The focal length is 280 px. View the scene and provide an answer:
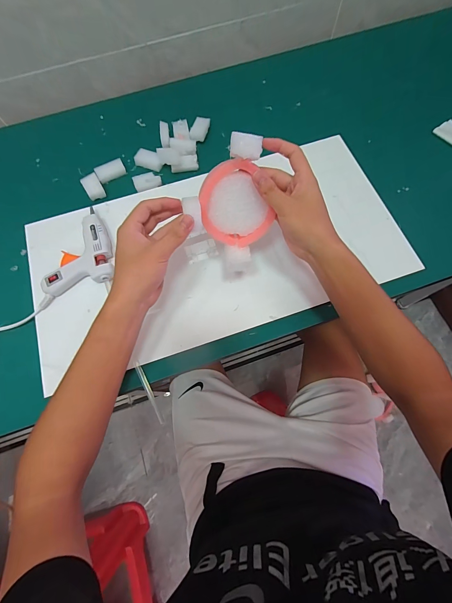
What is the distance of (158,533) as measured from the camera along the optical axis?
1009mm

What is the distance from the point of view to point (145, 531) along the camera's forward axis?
980mm

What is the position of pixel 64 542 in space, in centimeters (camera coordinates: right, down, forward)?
(-15.5, 23.1, 27.0)

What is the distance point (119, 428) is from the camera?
109.6cm

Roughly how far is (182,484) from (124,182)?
0.581m

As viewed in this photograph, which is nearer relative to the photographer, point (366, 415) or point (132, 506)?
point (366, 415)

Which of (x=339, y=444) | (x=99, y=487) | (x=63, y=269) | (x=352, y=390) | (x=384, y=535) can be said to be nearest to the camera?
(x=384, y=535)

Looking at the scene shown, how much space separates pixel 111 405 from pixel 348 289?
0.312 m

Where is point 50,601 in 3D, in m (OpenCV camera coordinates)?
(-0.134, 0.228, 0.214)

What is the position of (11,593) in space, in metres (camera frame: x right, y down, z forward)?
(-0.170, 0.231, 0.223)

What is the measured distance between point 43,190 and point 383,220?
616mm

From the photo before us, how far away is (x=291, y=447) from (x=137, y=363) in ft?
1.034

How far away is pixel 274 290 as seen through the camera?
437 mm

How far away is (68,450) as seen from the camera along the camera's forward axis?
0.958 ft

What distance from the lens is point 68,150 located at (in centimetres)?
56.1

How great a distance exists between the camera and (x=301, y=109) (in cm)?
59.5

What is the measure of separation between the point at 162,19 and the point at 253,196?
53.3 cm

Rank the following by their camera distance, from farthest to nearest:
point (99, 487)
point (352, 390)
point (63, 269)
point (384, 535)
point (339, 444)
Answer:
point (99, 487) > point (352, 390) > point (339, 444) > point (63, 269) > point (384, 535)

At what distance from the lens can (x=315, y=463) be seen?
48.6 cm

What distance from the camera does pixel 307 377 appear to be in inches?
26.57

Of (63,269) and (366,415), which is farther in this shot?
(366,415)

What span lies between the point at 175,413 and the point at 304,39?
926 mm

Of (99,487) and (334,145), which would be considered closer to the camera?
(334,145)
